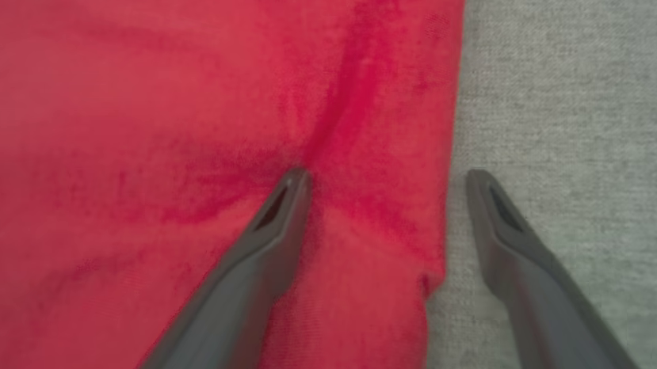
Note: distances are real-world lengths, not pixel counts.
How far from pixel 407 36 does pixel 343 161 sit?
0.122 feet

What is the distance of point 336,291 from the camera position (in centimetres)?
9.1

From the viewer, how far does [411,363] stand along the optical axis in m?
0.08

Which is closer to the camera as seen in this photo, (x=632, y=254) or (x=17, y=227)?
(x=632, y=254)

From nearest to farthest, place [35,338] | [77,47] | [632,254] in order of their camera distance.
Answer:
[632,254]
[35,338]
[77,47]

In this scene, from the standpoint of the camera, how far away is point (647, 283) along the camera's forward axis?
0.253ft

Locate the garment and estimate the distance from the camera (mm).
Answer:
(143, 142), 110 mm

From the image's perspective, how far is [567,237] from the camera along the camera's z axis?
3.32 inches

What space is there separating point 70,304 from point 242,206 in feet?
0.16

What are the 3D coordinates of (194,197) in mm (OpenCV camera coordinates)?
(-35, 3, 108)

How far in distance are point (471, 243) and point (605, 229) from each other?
0.03 metres

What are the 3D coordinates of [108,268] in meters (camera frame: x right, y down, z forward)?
(-0.056, 0.021, 0.108)

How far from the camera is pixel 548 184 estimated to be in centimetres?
8.9

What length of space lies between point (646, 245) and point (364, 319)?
0.06m

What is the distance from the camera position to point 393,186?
94mm

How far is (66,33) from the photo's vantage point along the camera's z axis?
0.13 m

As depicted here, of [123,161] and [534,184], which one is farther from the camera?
[123,161]

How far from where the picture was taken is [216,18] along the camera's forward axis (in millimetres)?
120
